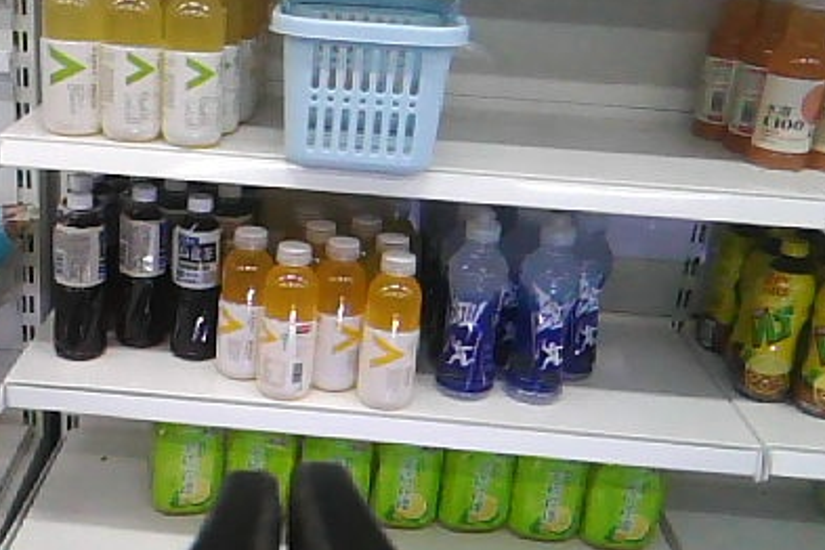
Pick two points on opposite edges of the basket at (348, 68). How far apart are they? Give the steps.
Physical size ≈ 16.3 cm
Opposite edges: (283, 65), (447, 75)
Size in the image = √((447 - 283)² + (75 - 65)²) = 164 px
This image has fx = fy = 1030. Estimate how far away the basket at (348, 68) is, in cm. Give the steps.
Distance from the camera = focal length · physical size / size in the image = 1030 · 16.3 / 164 = 102.4 cm
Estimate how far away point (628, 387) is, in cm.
132.0
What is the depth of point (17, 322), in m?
1.593
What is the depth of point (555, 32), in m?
1.381
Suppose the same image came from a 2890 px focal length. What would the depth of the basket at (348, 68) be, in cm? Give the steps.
Distance from the camera = focal length · physical size / size in the image = 2890 · 16.3 / 164 = 287.2 cm
